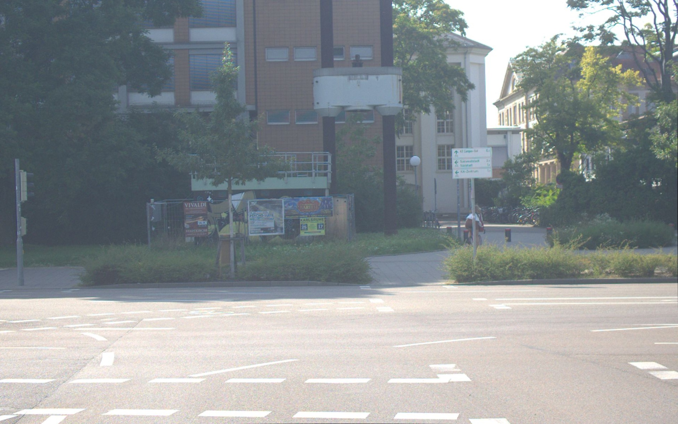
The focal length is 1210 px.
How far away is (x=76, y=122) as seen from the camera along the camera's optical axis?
42.7 m

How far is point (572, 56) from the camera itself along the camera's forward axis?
68472 millimetres

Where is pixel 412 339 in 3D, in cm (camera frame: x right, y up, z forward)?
(90, -155, 1428)

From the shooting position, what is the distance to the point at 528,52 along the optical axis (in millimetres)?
68557

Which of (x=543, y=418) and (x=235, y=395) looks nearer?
(x=543, y=418)

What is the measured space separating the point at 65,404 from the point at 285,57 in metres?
63.2

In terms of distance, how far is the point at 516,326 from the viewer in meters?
16.5

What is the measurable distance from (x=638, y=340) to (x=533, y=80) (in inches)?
2180

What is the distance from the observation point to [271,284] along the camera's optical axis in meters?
30.9

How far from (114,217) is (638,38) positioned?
28764 mm

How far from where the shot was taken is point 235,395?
9837mm

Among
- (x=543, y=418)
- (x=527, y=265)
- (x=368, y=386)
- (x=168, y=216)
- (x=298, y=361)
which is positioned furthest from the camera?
(x=168, y=216)

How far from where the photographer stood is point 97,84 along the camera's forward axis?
43.4m

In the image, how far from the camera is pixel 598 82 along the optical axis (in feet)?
229

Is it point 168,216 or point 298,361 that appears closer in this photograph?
point 298,361

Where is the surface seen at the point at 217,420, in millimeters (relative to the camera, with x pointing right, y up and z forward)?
(-842, -1496, 8551)

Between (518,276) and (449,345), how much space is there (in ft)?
54.6

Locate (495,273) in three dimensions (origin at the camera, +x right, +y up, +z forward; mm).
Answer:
(3950, -1612, 30001)

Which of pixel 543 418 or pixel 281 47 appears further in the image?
pixel 281 47

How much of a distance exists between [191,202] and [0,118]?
421 inches

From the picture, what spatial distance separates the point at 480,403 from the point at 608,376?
187 cm

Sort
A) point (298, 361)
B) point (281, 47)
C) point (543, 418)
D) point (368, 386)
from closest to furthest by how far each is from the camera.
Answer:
point (543, 418) < point (368, 386) < point (298, 361) < point (281, 47)

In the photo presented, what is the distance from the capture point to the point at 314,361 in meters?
12.3
